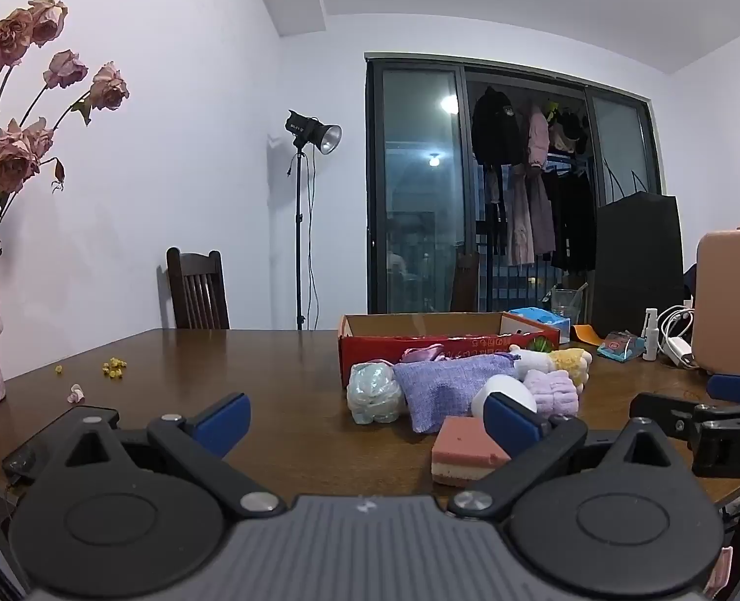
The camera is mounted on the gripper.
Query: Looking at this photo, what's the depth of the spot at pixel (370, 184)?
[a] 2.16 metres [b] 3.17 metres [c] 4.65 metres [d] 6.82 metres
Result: [a]
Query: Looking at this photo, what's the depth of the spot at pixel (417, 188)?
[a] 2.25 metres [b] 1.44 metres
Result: [a]
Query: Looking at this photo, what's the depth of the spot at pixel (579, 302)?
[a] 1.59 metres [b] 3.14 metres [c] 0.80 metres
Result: [c]
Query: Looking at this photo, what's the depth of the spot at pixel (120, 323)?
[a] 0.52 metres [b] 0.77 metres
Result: [b]
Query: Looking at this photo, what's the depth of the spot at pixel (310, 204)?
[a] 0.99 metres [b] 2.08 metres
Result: [b]
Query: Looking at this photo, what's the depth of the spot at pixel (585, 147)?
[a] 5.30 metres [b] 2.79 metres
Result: [b]
